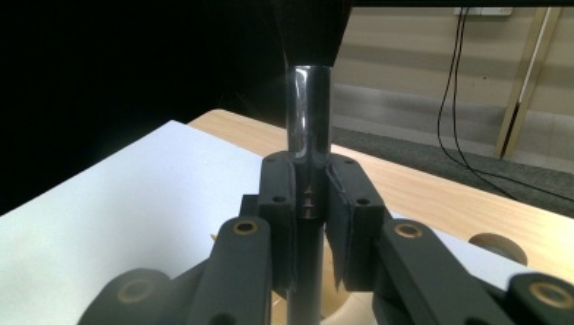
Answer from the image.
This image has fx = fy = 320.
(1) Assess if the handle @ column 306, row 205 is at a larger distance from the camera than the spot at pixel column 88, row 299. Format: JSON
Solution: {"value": false}
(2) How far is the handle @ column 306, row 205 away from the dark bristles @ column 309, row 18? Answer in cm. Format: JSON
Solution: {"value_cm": 4.9}
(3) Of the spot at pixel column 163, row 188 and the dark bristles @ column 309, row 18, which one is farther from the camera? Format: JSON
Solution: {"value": "spot at pixel column 163, row 188"}
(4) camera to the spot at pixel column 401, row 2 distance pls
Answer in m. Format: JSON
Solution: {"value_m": 0.891}
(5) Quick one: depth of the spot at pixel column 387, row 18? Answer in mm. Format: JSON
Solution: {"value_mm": 1307}
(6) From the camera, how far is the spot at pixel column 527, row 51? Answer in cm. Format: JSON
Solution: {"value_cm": 111.9}
